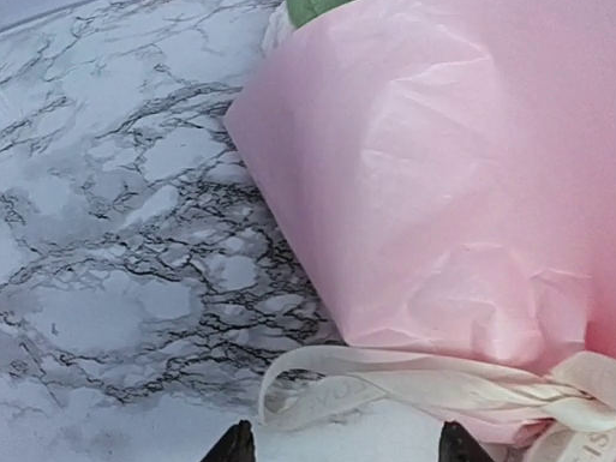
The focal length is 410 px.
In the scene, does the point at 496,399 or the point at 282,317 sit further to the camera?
the point at 282,317

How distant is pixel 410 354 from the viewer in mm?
177

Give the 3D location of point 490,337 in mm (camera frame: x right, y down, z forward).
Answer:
(87, 52, 177)

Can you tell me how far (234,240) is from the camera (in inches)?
9.46

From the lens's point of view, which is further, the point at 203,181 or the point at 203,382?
the point at 203,181

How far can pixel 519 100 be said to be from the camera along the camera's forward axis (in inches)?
5.72

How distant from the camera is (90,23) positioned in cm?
33.7

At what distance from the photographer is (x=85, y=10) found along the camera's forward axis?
349mm

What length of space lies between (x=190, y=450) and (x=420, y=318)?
138 mm

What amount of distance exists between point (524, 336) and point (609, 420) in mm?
61

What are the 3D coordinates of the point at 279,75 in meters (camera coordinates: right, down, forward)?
(-0.014, -0.071, 0.175)

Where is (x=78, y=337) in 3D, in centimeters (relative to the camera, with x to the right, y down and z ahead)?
(-13.7, 6.2, 20.9)

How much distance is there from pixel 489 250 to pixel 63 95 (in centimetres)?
34.0

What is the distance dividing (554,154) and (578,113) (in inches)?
0.87

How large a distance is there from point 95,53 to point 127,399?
29.5 centimetres

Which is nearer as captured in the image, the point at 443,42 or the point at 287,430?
the point at 443,42

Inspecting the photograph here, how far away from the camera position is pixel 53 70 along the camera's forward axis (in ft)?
1.006

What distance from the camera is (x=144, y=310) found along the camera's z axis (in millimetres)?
219

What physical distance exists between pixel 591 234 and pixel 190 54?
0.317 meters

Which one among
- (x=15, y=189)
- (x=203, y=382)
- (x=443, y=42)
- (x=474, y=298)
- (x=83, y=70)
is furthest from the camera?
(x=83, y=70)

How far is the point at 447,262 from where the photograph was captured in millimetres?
175

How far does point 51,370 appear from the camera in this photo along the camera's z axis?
0.200m

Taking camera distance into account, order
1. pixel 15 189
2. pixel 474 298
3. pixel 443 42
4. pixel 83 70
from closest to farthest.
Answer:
1. pixel 443 42
2. pixel 474 298
3. pixel 15 189
4. pixel 83 70
